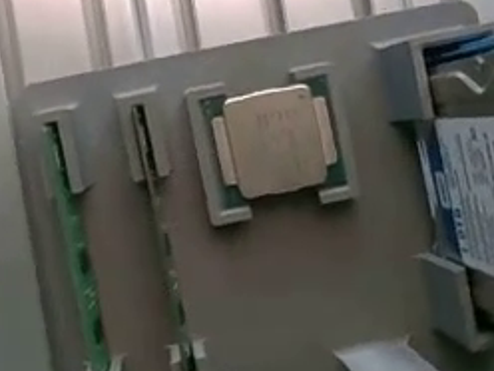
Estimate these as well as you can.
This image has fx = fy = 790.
**Question:** Determine the physical width of the square silver processor at (271,144).
**Answer:** 48mm.

